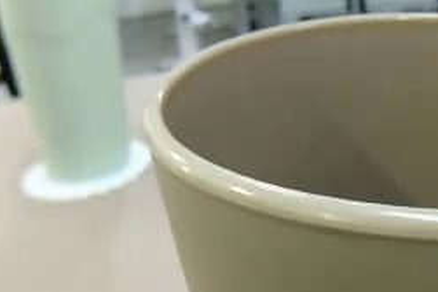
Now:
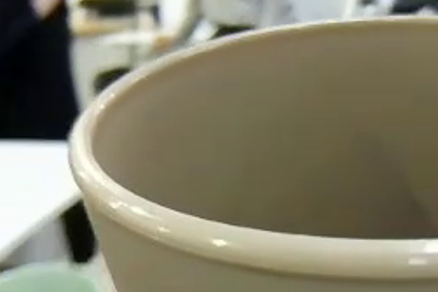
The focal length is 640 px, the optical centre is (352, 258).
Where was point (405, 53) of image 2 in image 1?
moved
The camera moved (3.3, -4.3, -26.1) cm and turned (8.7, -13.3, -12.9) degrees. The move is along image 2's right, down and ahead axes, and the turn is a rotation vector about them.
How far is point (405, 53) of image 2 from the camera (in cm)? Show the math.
Same point in image 1: it moved, so can't triangulate
Depth by eye ≈ 11.1 cm
